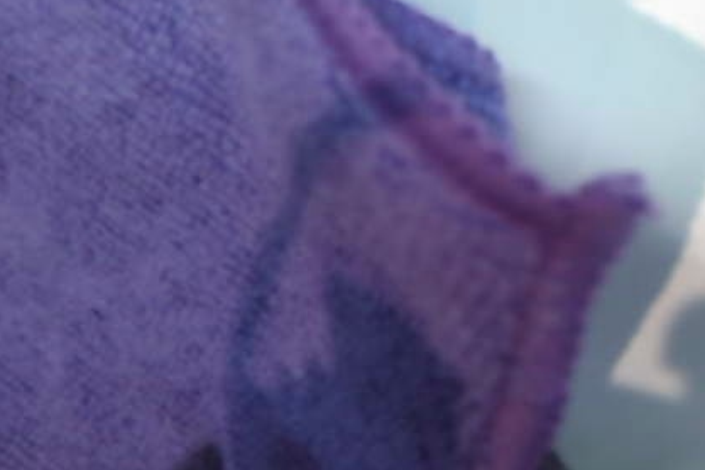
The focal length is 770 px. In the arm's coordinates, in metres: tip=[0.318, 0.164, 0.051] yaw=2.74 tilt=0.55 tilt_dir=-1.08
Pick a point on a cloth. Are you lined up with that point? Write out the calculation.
Cloth: at (234, 240)
Where the gripper would land: (412, 413)
Offset right in the picture ≈ -0.031 m
Offset up in the picture ≈ 0.019 m
Picture right, in the arm's axes = (cos(yaw), sin(yaw)) = (cos(2.74), sin(2.74)) = (-0.920, 0.391)
Picture up, in the arm's axes = (-sin(yaw), cos(yaw)) = (-0.391, -0.920)
Move = offset right × picture right + offset up × picture up = -0.031 × (-0.920, 0.391) + 0.019 × (-0.391, -0.920) = (0.021, -0.030) m
New position = tip + move = (0.318, 0.164) + (0.021, -0.030) = (0.339, 0.134) m
Length of the move = √(0.021² + (-0.030)²) = 0.037 m
Lined up (within 0.02 m)? 0.037 ≥ 0.02, so no
